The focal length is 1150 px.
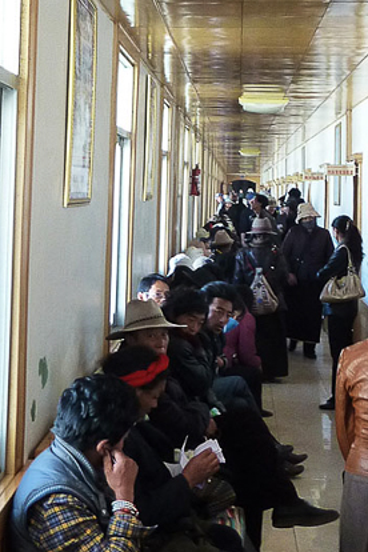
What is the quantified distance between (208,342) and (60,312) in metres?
1.94

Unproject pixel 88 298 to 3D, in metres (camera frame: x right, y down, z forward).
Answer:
(-0.46, 0.11, 5.55)

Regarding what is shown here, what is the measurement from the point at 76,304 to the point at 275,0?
2.10 meters

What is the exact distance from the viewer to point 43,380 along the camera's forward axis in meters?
4.27

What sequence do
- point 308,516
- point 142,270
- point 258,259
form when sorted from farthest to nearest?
point 258,259 → point 142,270 → point 308,516

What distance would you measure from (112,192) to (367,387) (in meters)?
2.86

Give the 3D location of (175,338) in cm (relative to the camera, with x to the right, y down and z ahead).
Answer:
(-5, 32, 601)

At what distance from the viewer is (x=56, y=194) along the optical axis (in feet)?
14.7

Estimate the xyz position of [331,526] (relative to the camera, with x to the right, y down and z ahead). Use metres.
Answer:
(0.84, 1.43, 6.46)

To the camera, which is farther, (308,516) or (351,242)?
(351,242)

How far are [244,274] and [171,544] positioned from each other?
7.02 m

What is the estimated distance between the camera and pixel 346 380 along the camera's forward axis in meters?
3.83

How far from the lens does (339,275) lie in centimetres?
977

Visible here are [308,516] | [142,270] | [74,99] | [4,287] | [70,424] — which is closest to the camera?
[70,424]

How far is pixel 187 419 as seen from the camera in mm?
5005

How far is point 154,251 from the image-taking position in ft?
33.5

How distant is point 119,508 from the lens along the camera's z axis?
3036mm

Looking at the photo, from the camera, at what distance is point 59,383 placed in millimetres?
4650

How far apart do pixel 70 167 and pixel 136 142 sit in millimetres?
3407

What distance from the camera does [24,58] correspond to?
371 cm

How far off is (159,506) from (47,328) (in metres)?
0.94

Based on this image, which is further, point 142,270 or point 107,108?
point 142,270
